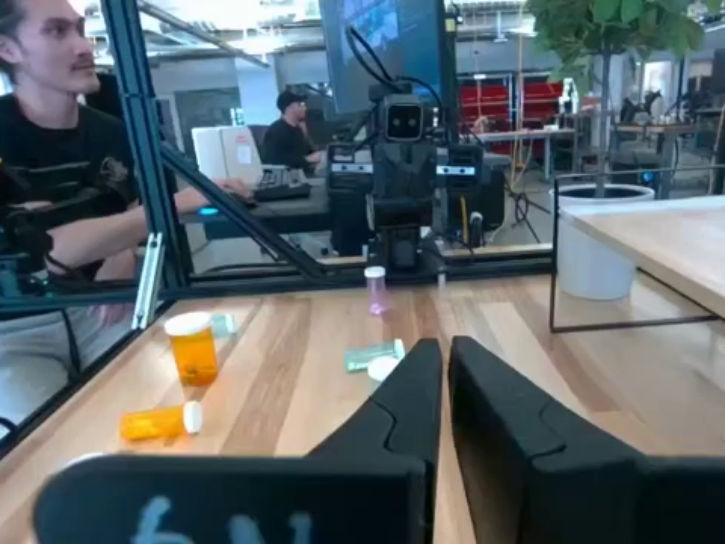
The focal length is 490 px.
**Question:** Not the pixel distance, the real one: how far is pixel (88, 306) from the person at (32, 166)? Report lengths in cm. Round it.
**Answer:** roughly 25 centimeters

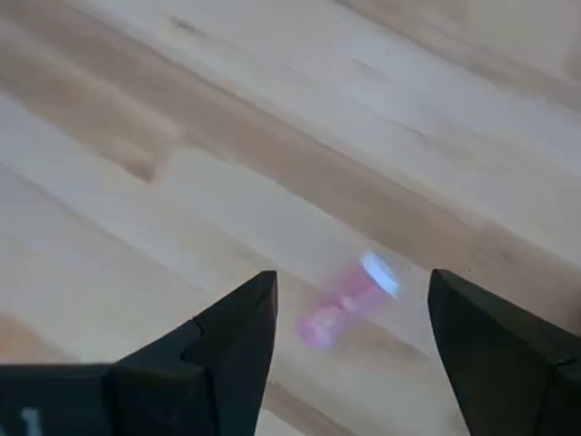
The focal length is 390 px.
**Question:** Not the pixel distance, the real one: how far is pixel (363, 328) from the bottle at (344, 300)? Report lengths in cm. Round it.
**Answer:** roughly 2 centimeters

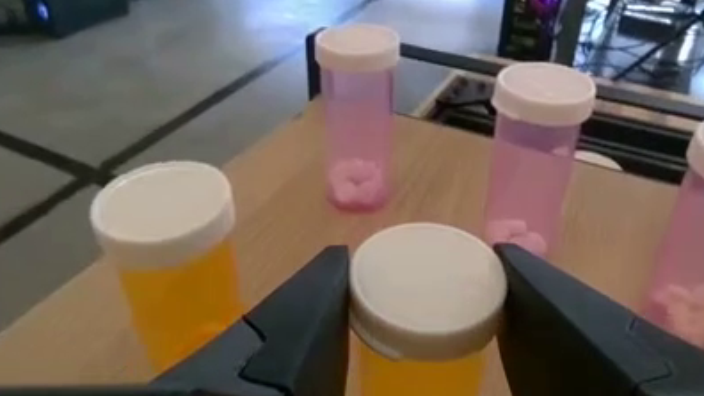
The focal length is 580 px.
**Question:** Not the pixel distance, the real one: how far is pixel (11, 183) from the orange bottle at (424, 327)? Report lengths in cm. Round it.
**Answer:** roughly 208 centimeters

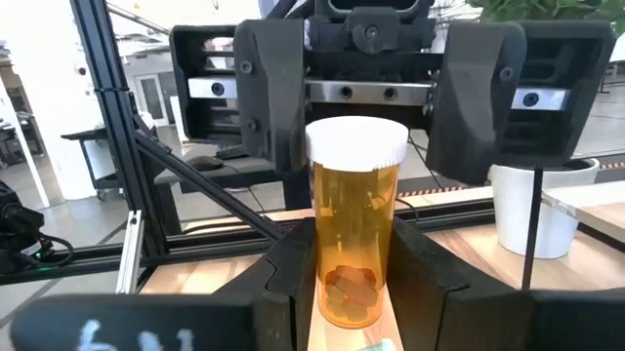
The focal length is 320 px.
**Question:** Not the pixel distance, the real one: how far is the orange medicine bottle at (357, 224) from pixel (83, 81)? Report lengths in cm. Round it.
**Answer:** roughly 439 centimeters

